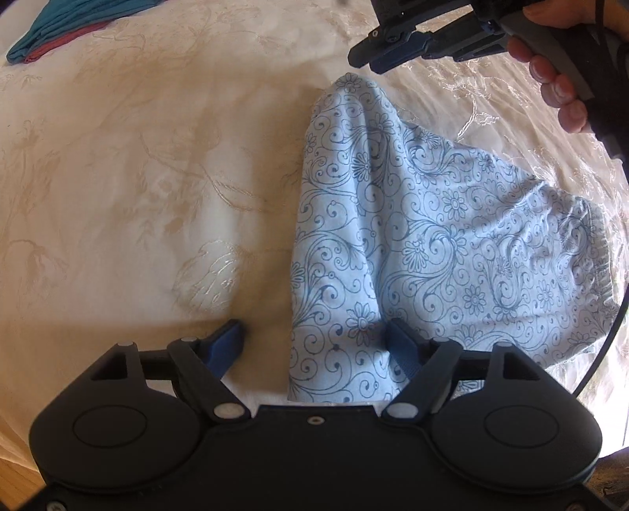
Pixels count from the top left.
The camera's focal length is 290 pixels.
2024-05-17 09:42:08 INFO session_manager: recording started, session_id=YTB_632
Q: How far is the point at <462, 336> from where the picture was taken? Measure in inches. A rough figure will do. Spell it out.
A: Six inches.
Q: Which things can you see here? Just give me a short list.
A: Patterned garment, folded fabrics, bedspread, two grippers, a hand, a cable
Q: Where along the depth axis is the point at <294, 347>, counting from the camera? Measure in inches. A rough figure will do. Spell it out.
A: Five inches.
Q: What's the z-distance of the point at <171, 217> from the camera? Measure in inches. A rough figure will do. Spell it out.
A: Six inches.
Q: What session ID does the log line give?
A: YTB_632
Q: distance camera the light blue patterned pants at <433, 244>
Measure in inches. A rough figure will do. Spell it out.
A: Six inches.
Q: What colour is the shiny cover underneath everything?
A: Cream or pale beige
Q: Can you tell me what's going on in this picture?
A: A hand holds a black gripper device near a folded, patterned piece of clothing on a shiny cover, with another black gripper in the foreground.
